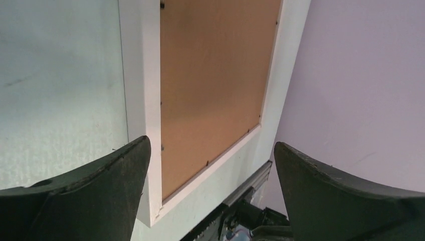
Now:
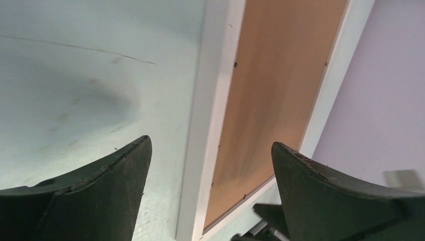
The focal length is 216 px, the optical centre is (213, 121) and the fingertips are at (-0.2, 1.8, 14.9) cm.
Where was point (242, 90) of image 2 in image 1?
[179, 42]
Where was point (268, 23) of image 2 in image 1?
out of view
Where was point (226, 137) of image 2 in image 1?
[170, 94]
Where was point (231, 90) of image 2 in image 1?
[162, 41]
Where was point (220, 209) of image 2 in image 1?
[179, 177]
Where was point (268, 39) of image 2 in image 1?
out of view
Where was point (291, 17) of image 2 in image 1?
out of view
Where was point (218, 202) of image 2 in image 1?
[175, 168]
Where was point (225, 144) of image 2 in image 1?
[169, 102]
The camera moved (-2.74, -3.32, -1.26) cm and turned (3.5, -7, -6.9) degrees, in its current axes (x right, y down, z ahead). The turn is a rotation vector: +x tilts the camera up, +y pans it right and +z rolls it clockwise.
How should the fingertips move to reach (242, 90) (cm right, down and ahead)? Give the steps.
Same point in image 1: (179, 42)
Lens distortion: small
With the camera's turn undone = (179, 42) rotated by (-3.5, 7, 6.9) degrees = (215, 55)
Disparity in y = 55 - 90 = -35 px
Pixels from centre = 55 - 121 = -66 px
Depth = (focal length * move down - pixels from centre * move ahead) / disparity = (216 * (-3.32) - (-66) * (-1.26)) / (-35) = (-717.12 - 83.16) / (-35) = -800.28 / (-35) = 22.9 cm
Right of the camera = (x - centre x) * depth / focal length = (242 - 213) * 22.9 / 216 = 3.1 cm
Down from the camera = (y - centre y) * depth / focal length = (90 - 121) * 22.9 / 216 = -3.3 cm
Offset = (right, down, depth) - fingertips = (3.1, -3.3, 22.9) - (-0.2, 1.8, 14.9) = (3.3, -5.1, 8.0) cm
Would the fingertips close on that exact spot? no
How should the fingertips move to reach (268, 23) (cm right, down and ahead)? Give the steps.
Same point in image 1: out of view, so can't triangulate
Estimated depth ~ 22.1 cm
Right of the camera = (x - centre x) * depth / focal length = (268 - 213) * 22.1 / 216 = 5.6 cm
Down from the camera = (y - centre y) * depth / focal length = (23 - 121) * 22.1 / 216 = -10.0 cm
Offset = (right, down, depth) - fingertips = (5.6, -10.0, 22.1) - (-0.2, 1.8, 14.9) = (5.8, -11.8, 7.2) cm
Would the fingertips close on that exact spot? no
